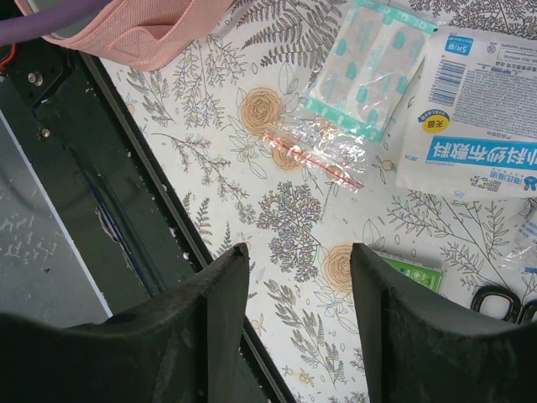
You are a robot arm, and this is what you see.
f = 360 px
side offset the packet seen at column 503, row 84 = 13.0 cm to the right.
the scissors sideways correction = 15.6 cm to the right.
